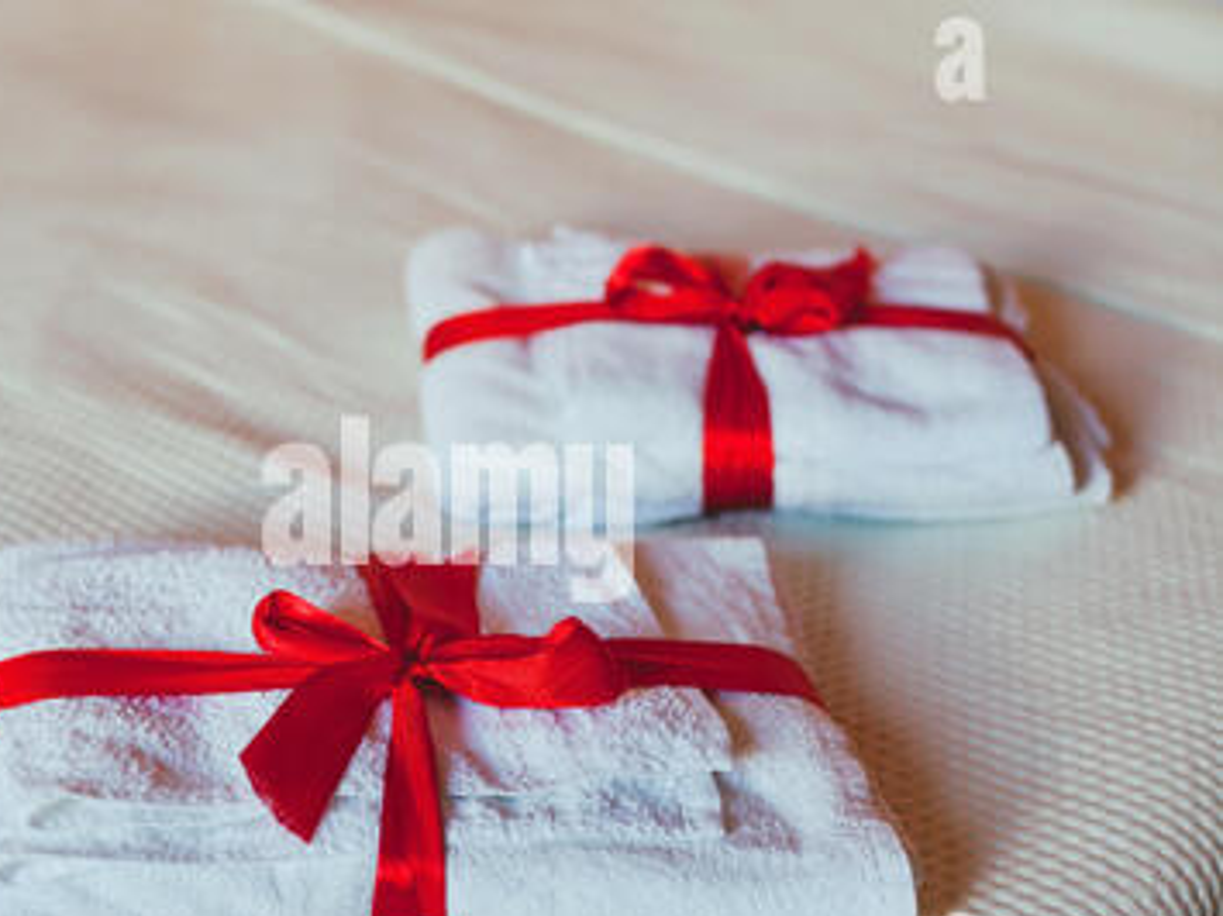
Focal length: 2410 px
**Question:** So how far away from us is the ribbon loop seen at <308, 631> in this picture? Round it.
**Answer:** 37 inches

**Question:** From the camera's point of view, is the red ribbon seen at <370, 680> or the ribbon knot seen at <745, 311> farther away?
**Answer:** the ribbon knot

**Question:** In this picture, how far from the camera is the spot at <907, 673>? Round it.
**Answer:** 43 inches

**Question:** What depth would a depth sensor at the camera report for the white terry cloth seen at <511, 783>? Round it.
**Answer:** 36 inches

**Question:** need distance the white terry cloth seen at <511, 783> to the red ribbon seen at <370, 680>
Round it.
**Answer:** 3 inches

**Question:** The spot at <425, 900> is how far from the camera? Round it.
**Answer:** 36 inches

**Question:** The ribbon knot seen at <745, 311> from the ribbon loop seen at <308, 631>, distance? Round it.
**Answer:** 14 inches

